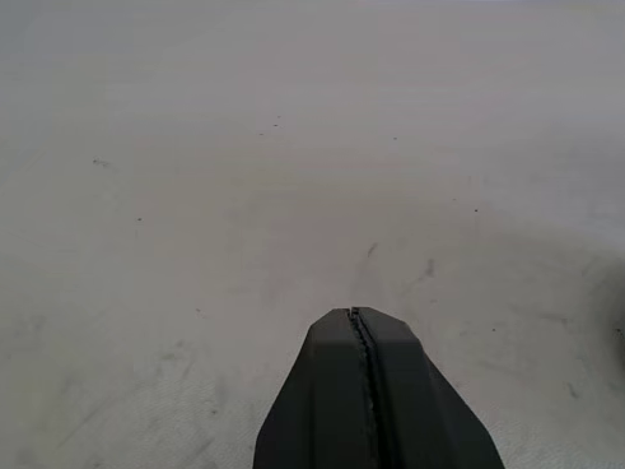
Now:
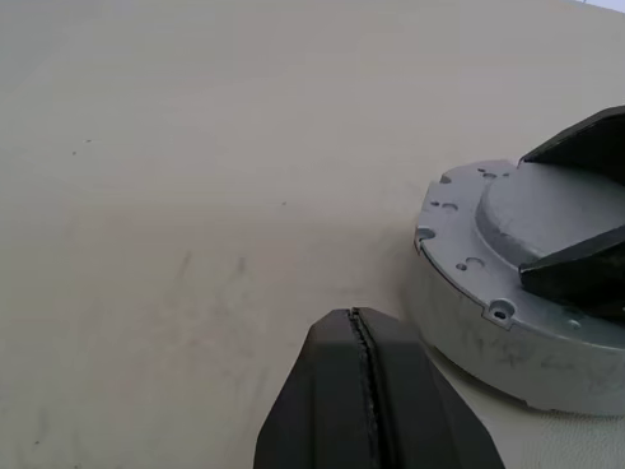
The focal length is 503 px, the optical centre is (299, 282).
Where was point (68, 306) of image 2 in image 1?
[250, 281]
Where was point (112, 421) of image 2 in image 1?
hidden
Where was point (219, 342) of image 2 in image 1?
hidden
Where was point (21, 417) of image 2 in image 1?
[199, 383]
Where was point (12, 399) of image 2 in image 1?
[192, 363]
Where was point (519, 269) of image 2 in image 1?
out of view
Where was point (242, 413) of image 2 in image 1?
hidden
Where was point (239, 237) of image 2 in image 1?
[428, 240]
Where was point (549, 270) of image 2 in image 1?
out of view
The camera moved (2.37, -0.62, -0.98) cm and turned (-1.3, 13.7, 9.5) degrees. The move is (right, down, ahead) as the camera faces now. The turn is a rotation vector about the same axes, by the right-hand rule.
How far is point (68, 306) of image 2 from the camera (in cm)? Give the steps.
In image 1: (250, 281)
Lens distortion: small
With the camera's turn undone = (250, 281) rotated by (1.3, -13.7, -9.5) degrees = (123, 288)
Shift in x = 123 - 68 = 55 px
Pixels from centre = 123 - 299 = -176 px
Depth = (focal length * move right - pixels from centre * move ahead) / shift = (503 * 2.37 - (-176) * (-0.98)) / 55 = (1192.11 - 172.48) / 55 = 1019.63 / 55 = 18.5 cm
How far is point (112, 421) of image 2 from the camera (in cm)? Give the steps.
In image 1: hidden, so can't triangulate
Depth: about 14.1 cm
